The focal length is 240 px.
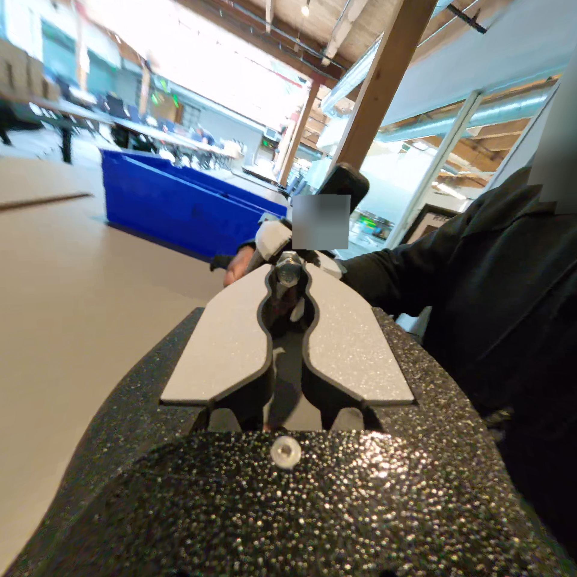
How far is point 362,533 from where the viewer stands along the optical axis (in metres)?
0.04

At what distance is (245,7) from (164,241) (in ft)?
21.63

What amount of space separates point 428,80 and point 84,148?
538.0cm

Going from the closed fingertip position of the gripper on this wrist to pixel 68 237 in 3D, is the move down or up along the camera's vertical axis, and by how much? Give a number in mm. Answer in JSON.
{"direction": "up", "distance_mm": 54}

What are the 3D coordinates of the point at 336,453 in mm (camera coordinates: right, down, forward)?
(10, 34, 50)

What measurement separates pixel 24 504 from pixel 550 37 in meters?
3.42

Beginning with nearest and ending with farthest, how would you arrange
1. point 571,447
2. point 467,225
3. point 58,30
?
point 571,447
point 467,225
point 58,30

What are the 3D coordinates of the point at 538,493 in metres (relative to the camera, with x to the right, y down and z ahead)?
(0.222, 0.183, 0.215)

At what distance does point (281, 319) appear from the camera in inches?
12.24

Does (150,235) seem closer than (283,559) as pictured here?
No

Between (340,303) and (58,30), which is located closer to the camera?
(340,303)

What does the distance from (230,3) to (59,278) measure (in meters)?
6.26

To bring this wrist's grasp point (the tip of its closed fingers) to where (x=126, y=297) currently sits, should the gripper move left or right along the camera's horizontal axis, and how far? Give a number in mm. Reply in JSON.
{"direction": "left", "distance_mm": 166}

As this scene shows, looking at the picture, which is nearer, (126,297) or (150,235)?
(126,297)

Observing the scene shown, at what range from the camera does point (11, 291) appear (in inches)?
7.96

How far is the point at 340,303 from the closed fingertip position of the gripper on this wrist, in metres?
0.05

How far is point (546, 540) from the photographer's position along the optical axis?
184 mm

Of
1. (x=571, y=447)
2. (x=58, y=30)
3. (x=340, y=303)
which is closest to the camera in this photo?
(x=340, y=303)

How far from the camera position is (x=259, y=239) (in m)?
0.17

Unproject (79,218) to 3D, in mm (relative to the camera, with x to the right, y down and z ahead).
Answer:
(-307, -103, 356)

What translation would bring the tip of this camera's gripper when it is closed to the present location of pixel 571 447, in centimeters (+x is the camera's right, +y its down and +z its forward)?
(23.7, 14.3, 5.9)

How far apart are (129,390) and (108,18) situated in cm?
784.1

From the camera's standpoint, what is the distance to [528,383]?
240 millimetres

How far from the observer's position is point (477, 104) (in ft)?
8.28

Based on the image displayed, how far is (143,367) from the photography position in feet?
0.23

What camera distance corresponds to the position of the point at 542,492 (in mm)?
213

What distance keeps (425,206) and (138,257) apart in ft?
2.93
